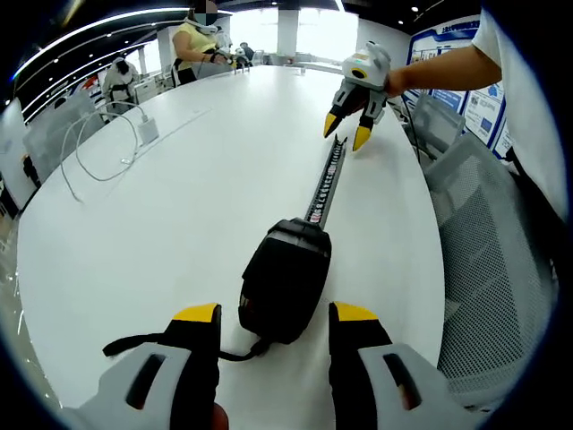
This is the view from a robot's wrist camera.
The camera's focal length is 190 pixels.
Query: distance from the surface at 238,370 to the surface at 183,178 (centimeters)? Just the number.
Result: 27.1
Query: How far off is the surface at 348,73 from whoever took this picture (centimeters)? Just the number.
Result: 24.2
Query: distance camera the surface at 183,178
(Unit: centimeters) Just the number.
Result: 26.9
